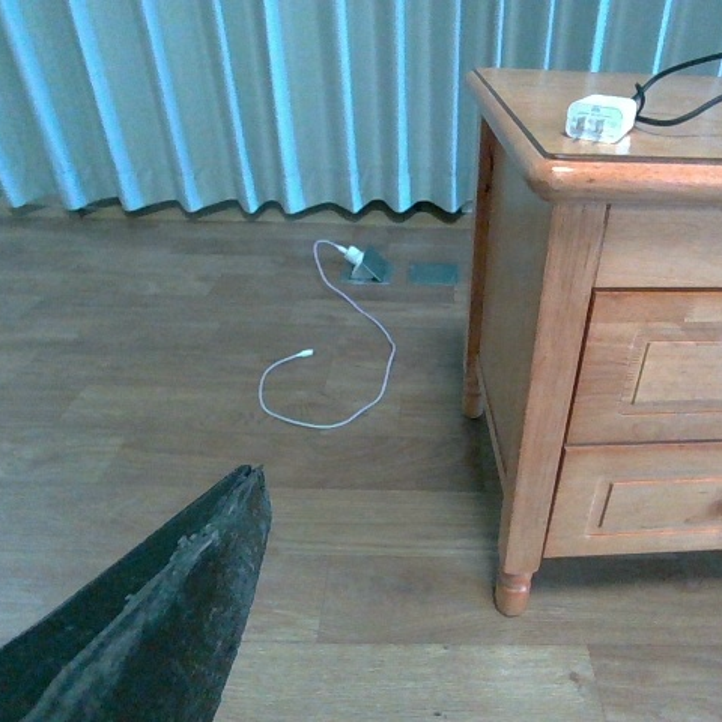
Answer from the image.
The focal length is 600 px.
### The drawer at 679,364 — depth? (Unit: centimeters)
47.4

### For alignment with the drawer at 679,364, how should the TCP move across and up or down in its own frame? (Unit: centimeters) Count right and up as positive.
(17.6, -16.4)

